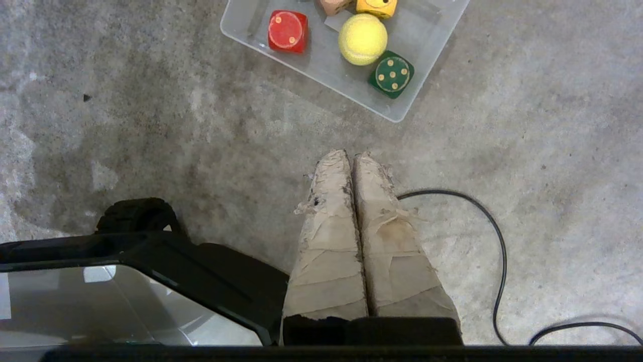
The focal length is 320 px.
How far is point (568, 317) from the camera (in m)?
0.579
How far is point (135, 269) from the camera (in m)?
0.323
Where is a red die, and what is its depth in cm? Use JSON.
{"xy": [289, 21], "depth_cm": 41.9}
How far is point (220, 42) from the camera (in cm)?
48.1
